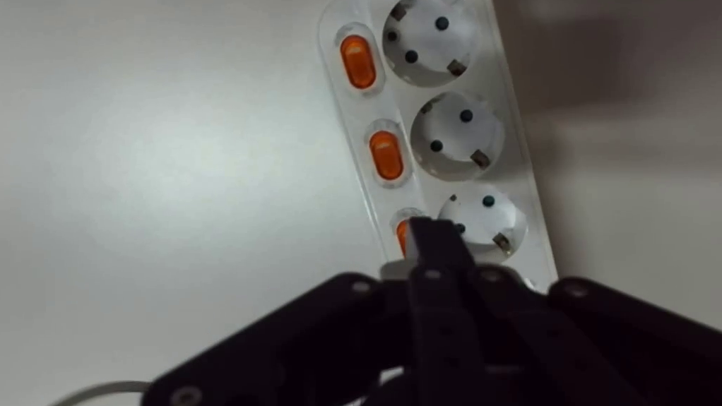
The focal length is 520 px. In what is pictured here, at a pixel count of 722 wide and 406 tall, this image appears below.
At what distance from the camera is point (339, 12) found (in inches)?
8.45

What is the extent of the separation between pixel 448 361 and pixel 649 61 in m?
0.224

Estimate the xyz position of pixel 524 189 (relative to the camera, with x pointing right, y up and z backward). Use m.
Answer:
(0.072, 0.006, -0.234)

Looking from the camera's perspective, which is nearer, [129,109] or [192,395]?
[192,395]

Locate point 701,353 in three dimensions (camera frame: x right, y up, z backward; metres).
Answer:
(0.065, -0.029, -0.102)

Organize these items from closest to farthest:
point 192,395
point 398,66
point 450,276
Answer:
1. point 192,395
2. point 450,276
3. point 398,66

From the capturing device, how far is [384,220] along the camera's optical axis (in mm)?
237

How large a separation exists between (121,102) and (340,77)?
12.3 cm

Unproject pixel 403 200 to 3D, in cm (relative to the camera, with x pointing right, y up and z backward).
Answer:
(1.9, 0.1, -23.4)

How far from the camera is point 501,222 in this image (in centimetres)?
24.5

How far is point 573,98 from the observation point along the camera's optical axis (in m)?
0.259

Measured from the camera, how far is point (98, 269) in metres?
0.294

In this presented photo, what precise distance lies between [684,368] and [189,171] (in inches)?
9.26

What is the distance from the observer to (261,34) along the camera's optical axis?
251mm

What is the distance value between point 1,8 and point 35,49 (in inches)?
0.94

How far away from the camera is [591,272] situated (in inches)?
11.35

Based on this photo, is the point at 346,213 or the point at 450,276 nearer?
the point at 450,276

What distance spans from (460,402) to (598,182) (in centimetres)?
22.5

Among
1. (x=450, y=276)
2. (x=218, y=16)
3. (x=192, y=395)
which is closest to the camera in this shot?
(x=192, y=395)

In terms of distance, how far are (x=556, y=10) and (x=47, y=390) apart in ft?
1.200

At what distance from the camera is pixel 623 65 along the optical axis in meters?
0.253

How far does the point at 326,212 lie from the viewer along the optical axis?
280 mm

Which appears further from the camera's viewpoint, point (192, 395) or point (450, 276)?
point (450, 276)
